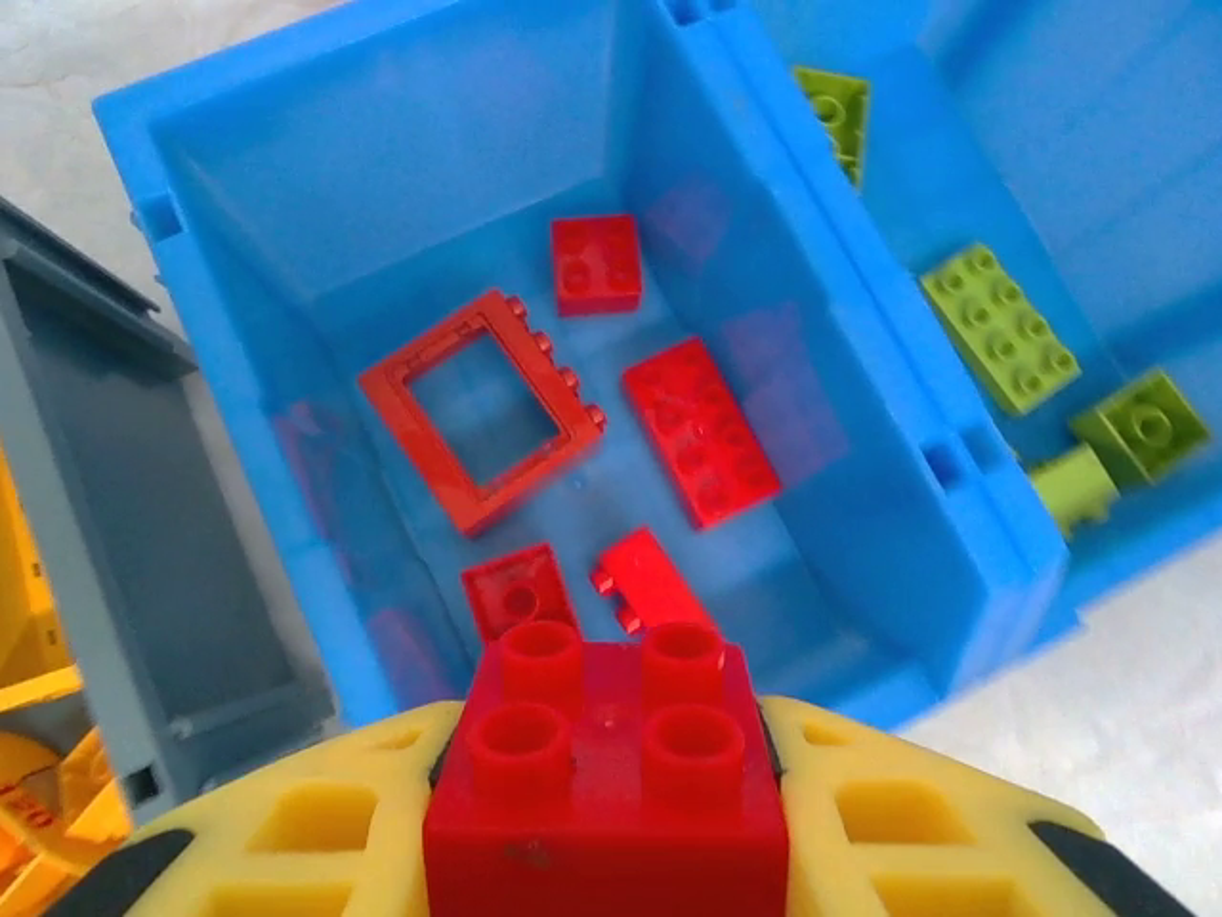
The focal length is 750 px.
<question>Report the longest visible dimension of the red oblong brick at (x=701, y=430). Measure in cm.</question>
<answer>6.2 cm</answer>
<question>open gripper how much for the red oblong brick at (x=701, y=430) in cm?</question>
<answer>3.1 cm</answer>
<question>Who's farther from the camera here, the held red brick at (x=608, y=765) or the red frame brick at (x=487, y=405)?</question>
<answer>The red frame brick</answer>
